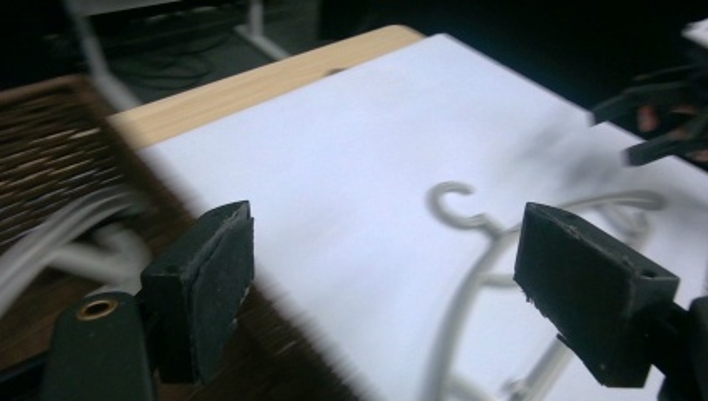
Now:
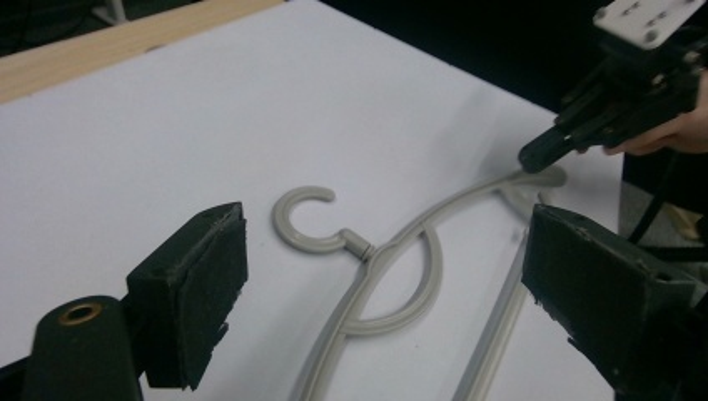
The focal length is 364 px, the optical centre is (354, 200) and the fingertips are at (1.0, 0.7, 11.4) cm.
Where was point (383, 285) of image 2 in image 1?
[509, 253]
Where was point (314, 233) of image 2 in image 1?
[461, 213]
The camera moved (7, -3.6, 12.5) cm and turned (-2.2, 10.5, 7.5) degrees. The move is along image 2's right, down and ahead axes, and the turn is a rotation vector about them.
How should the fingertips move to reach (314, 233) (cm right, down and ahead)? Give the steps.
Same point in image 1: (461, 213)
Lens distortion: small
Corrected for the turn = (461, 213) rotated by (2.2, -10.5, -7.5) degrees = (392, 190)
Disparity in x = 392 - 314 = 78 px
Pixels from centre = 392 - 354 = 38 px
Depth = (focal length · move right - pixels from centre · move ahead) / disparity = (364 · 7 - 38 · 12.5) / 78 = (2548 - 475) / 78 = 2073 / 78 = 26.6 cm
Right of the camera = (x - centre x) · depth / focal length = (314 - 354) · 26.6 / 364 = -2.9 cm
Down from the camera = (y - centre y) · depth / focal length = (233 - 200) · 26.6 / 364 = 2.4 cm
From the fingertips = (right, down, depth) - fingertips = (-2.9, 2.4, 26.6) - (1.0, 0.7, 11.4) = (-3.9, 1.7, 15.2) cm
Between the fingers? no
